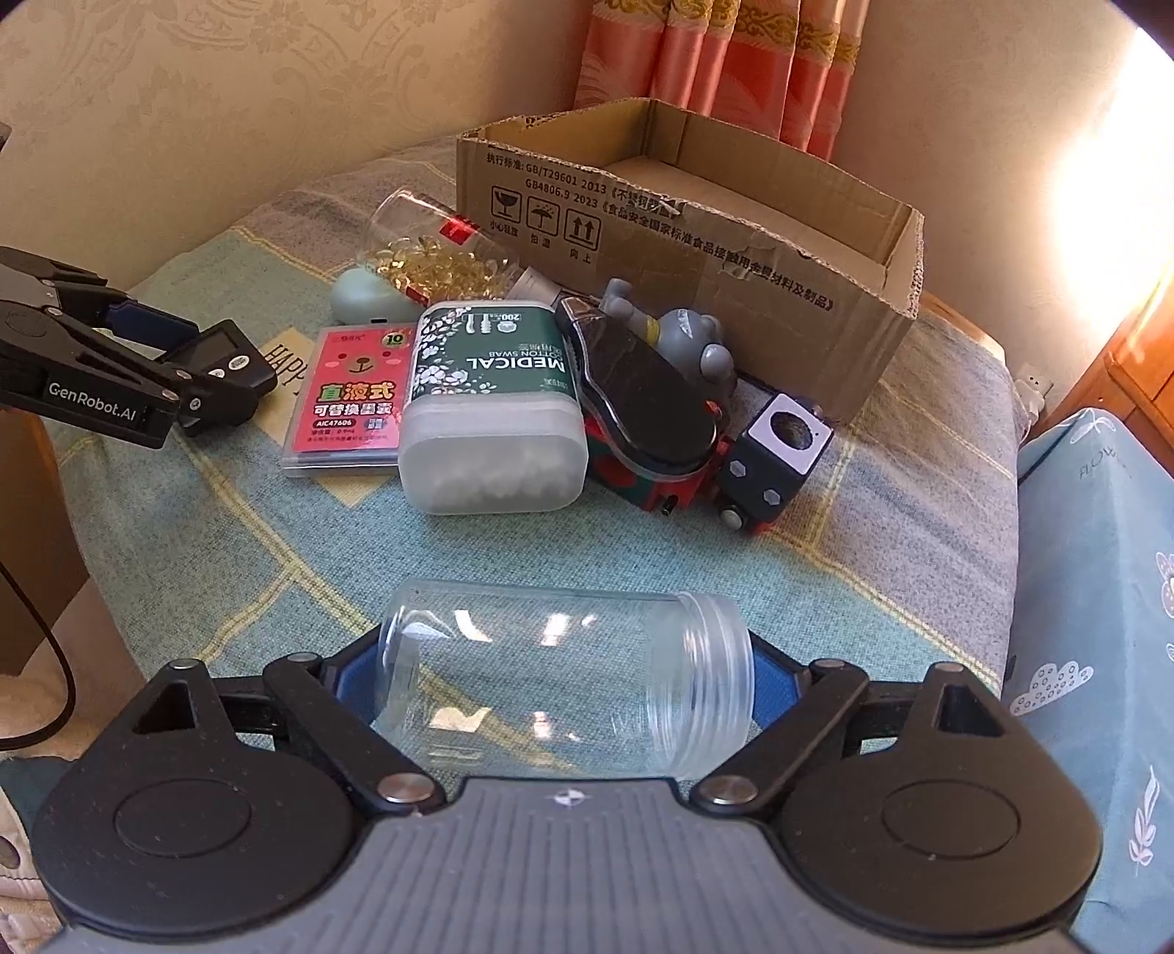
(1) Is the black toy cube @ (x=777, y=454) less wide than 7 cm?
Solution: yes
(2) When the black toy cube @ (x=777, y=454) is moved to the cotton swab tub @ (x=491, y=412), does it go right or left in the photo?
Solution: left
